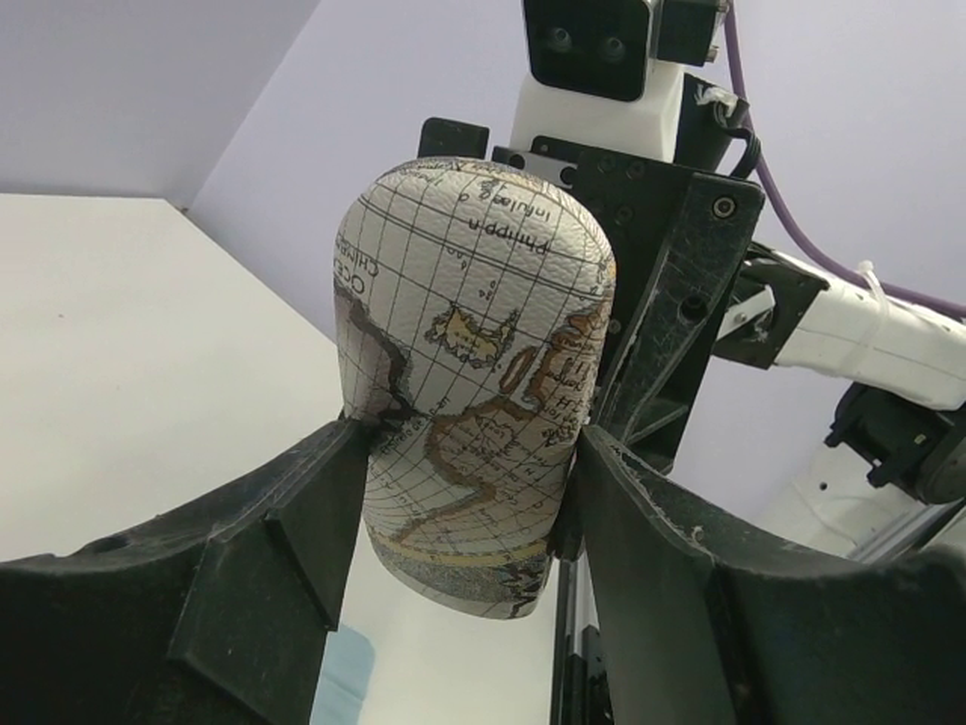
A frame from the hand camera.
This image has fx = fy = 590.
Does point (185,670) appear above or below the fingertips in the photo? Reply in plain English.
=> In the photo, point (185,670) is below the fingertips.
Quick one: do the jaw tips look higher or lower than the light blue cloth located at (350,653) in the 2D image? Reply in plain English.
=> In the 2D image, the jaw tips appear higher than the light blue cloth located at (350,653).
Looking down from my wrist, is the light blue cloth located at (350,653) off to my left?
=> yes
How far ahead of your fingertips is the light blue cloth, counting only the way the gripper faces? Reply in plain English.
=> 2.6 cm ahead.
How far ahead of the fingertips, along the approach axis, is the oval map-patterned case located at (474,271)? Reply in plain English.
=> Approximately 0.6 cm.
